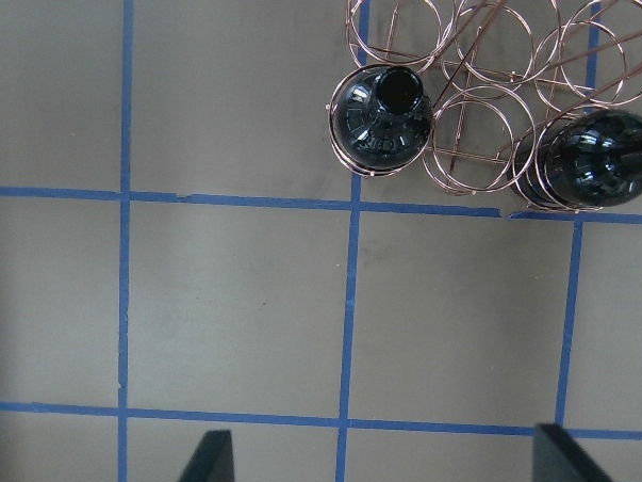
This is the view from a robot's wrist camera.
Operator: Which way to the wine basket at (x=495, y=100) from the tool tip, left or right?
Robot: Right for the wine basket at (x=495, y=100).
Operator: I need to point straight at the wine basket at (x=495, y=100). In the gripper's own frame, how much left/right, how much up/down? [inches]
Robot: Move 5.7 in to the right and 7.3 in up.
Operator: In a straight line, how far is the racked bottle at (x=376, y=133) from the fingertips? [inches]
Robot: I estimate 8.9 in.
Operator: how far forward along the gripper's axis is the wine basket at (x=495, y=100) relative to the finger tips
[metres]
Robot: Around 0.365 m to go.
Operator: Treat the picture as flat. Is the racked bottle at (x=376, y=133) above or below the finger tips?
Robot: In the picture, the racked bottle at (x=376, y=133) is above the finger tips.
